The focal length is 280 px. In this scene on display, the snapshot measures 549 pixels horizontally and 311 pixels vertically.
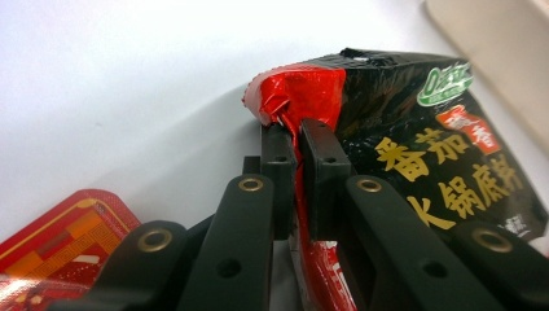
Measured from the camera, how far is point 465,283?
0.149 feet

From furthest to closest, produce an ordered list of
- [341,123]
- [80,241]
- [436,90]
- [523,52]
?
[523,52]
[436,90]
[341,123]
[80,241]

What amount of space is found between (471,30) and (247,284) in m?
0.220

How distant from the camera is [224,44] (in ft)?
0.492

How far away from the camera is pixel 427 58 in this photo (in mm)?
134

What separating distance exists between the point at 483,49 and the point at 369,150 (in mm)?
141

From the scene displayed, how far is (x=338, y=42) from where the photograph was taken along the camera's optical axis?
0.175 meters

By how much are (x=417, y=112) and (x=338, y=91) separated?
0.054m

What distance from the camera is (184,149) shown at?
0.405ft

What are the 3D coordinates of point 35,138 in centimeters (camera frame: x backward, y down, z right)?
(-10.8, -0.7, -9.3)

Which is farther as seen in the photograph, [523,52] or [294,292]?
[523,52]

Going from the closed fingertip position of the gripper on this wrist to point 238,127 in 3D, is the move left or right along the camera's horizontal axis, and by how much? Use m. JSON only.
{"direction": "left", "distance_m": 0.022}

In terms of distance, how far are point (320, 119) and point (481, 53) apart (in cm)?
16.0

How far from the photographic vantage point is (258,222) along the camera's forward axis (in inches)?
2.44

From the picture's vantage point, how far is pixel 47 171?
4.15 inches

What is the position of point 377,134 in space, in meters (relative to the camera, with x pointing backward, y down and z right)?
(-0.122, -0.009, 0.045)

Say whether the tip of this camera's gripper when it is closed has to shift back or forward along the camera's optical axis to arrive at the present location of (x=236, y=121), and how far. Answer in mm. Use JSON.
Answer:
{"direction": "forward", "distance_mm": 28}

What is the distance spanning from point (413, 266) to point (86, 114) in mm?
129

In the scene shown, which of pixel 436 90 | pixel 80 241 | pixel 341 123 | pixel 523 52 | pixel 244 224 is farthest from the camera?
pixel 523 52

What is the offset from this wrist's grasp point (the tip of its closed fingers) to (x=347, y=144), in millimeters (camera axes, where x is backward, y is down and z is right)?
(-6, 0, 25)

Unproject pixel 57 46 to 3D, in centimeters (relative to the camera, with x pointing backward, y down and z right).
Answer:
(-12.4, -4.9, -9.6)

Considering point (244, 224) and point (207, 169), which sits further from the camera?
point (207, 169)

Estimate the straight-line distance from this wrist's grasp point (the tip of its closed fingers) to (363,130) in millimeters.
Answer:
34

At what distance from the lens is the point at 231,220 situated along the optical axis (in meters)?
0.063

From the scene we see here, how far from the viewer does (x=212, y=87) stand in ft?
0.455

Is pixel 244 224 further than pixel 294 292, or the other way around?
pixel 294 292
